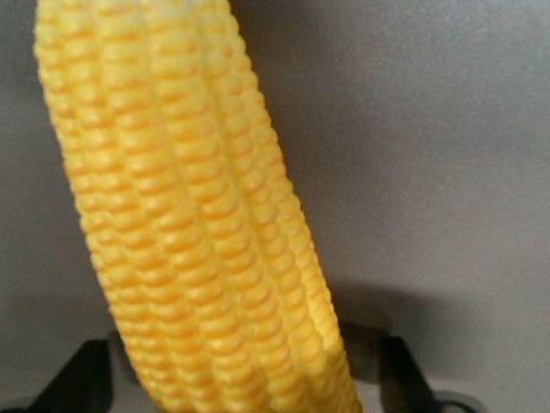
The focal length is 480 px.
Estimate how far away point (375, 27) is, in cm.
10.9
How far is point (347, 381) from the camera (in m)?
0.12
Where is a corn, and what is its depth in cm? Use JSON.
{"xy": [193, 222], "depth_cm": 9.5}
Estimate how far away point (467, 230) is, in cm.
12.7
